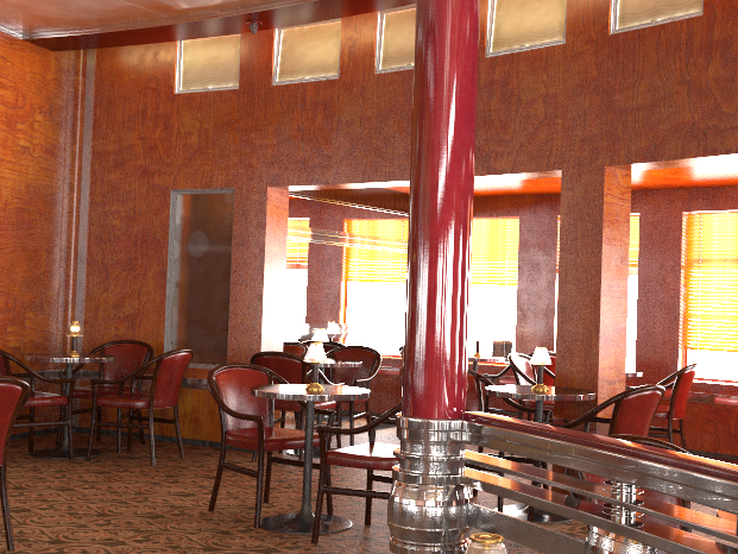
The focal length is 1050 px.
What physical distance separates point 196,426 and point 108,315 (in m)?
1.27

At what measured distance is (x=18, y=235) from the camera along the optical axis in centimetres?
848

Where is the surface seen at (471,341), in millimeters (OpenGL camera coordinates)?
(1009, -638, -10345)

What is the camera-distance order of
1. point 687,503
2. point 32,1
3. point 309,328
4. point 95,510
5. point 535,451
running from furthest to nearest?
point 309,328 → point 32,1 → point 95,510 → point 687,503 → point 535,451

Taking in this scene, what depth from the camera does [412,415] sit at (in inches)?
129

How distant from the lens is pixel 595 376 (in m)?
6.19

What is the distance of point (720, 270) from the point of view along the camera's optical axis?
28.4 feet

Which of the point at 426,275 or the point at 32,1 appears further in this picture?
the point at 32,1

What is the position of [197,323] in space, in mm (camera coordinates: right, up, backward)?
(-1374, -378, -8586)

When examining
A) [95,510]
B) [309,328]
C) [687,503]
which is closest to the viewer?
[687,503]

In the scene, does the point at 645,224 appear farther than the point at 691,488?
Yes

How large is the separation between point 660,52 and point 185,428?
4.79 m

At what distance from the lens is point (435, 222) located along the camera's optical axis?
3.26 meters

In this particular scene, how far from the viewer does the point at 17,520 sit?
18.4ft

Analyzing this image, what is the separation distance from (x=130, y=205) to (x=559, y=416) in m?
4.30

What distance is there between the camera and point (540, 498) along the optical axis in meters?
2.89

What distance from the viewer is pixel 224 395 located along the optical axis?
5995 millimetres

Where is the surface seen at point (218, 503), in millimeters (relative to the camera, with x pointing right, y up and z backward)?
(-871, -1311, -6174)

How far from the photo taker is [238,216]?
329 inches

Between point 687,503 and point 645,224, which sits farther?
point 645,224

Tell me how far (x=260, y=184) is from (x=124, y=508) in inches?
121

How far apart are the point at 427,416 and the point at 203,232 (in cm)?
561

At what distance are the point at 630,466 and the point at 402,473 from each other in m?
0.91
